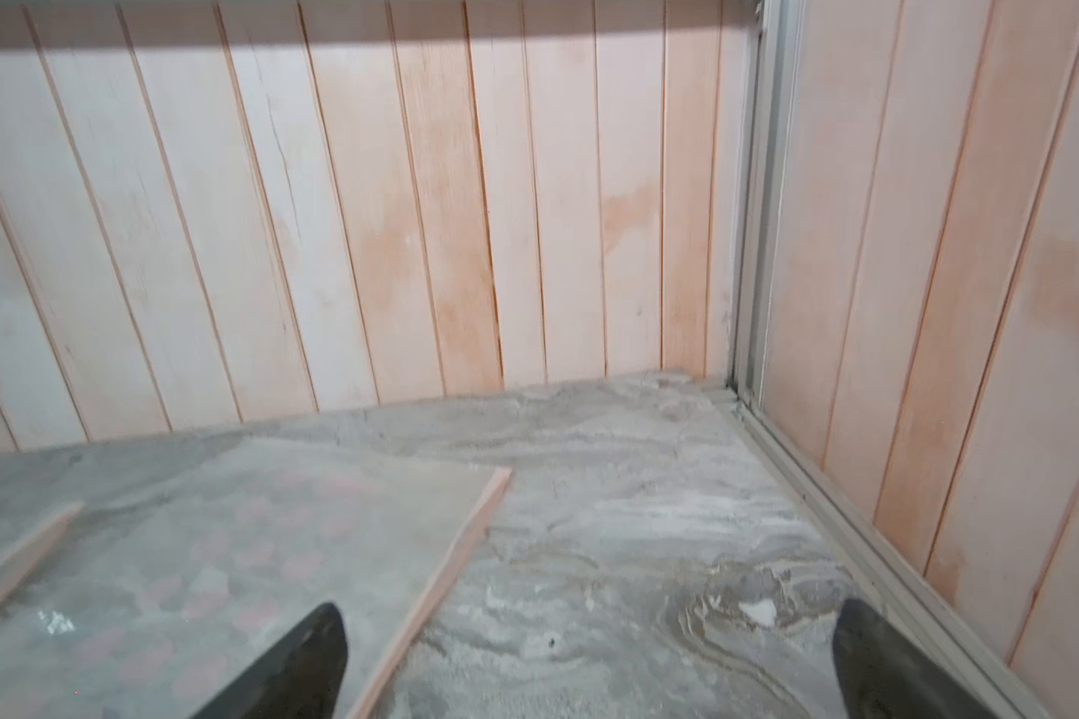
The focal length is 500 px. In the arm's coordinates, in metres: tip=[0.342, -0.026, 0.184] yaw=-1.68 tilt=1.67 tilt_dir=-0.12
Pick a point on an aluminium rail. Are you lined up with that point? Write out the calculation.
Aluminium rail: pixel (834, 495)
Where the gripper would land if lowered straight down: below the image
Offset right in the image ≈ 0.194 m
Offset up in the image ≈ 0.290 m
Image right, in the arm's axes = (cos(yaw), sin(yaw)) = (cos(-1.68), sin(-1.68)) = (-0.109, -0.994)
Image up, in the arm's axes = (-sin(yaw), cos(yaw)) = (0.994, -0.109)
Move = offset right · image right + offset up · image up = 0.194 · (-0.109, -0.994) + 0.290 · (0.994, -0.109) = (0.267, -0.224) m
New position = tip + move = (0.342, -0.026) + (0.267, -0.224) = (0.609, -0.250) m
Distance to move = √(0.267² + (-0.224)²) = 0.349 m
Lined up (within 0.02 m)? 0.349 ≥ 0.02, so no
